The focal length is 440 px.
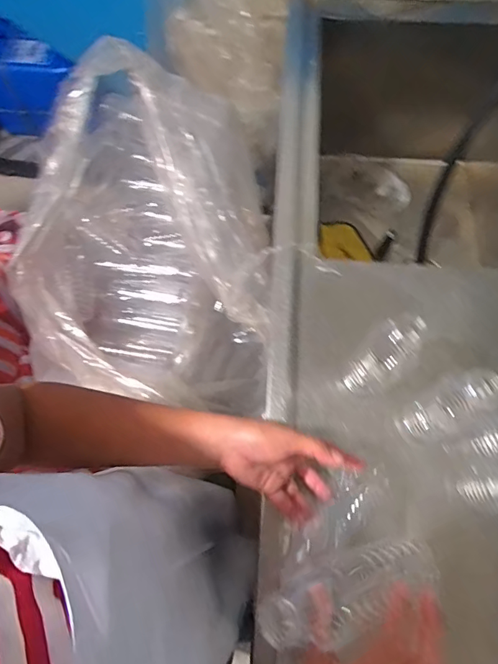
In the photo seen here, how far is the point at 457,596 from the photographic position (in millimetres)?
553

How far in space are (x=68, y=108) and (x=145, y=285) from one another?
1.002ft

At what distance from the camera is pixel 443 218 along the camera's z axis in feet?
3.570

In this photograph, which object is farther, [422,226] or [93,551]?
[422,226]

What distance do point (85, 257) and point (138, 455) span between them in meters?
0.483

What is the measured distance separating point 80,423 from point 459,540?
479mm

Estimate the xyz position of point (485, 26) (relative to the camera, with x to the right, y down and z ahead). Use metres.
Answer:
(0.463, -0.598, 0.869)

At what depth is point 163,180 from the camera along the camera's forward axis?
31.91 inches

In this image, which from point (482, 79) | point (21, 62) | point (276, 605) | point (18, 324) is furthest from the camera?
point (21, 62)

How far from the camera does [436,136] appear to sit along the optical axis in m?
1.099

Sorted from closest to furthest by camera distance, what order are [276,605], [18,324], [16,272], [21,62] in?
1. [276,605]
2. [16,272]
3. [18,324]
4. [21,62]

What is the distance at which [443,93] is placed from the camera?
3.296 feet

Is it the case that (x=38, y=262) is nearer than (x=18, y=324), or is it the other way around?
(x=38, y=262)

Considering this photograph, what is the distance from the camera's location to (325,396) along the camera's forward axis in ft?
1.926

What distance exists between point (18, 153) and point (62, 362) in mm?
1538

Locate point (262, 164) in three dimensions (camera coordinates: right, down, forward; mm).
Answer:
(40, -485, 1287)

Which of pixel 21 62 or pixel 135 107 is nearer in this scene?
pixel 135 107

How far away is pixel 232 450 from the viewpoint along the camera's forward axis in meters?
0.430

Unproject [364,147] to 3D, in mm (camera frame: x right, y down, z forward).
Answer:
(290, -465, 1118)

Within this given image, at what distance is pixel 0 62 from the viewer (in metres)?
1.703

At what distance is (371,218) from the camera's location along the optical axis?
3.700 feet

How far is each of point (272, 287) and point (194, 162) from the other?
0.253 meters

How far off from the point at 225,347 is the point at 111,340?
210 millimetres
